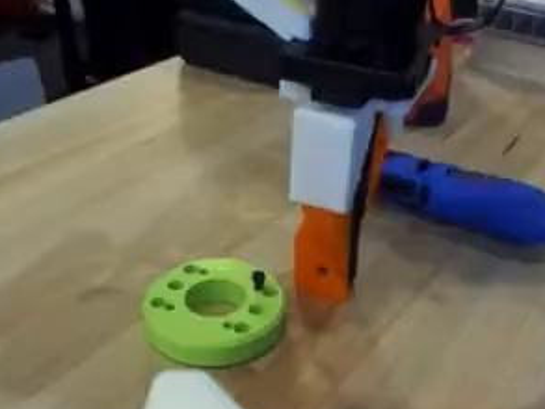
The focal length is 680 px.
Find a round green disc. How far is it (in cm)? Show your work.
Location: (212, 309)
Edge pixels: (142, 312), (283, 312)
Size in pixels = 283 - 142 = 141 px
True size ≈ 8.5 cm
Depth = focal length * true size / size in pixels = 680 * 8.5 / 141 = 41.0 cm
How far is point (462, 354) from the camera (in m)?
0.426
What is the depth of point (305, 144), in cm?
35.6
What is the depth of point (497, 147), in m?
0.668
